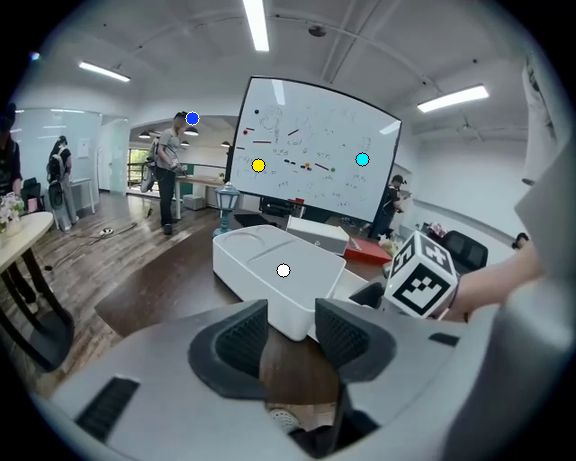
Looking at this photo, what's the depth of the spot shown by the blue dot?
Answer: 231.4 cm.
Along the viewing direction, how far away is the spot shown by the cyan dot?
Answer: 82.1 cm.
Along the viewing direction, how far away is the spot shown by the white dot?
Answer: 23.3 cm.
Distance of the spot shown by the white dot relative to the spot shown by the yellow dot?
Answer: 84.1 cm.
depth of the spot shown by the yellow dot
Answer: 86.3 cm.
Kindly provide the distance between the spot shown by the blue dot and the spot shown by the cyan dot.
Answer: 396.2 cm.
